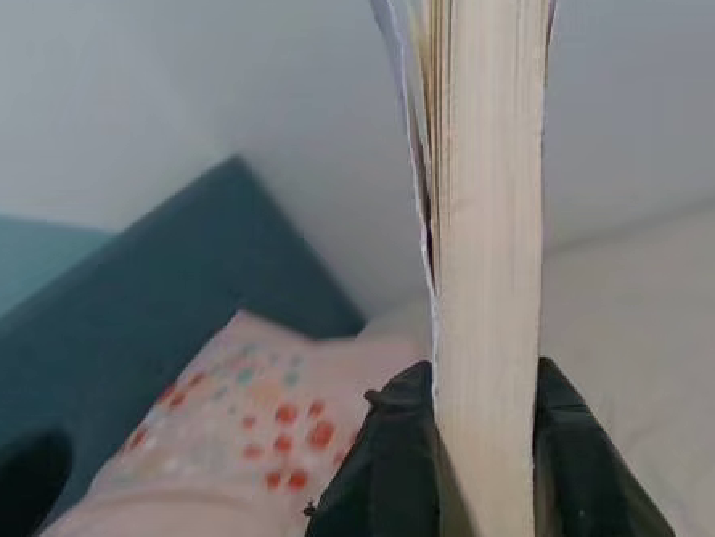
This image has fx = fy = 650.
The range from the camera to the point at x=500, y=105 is 10 cm.
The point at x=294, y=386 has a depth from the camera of 93 cm.
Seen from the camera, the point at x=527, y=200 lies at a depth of 10 cm.
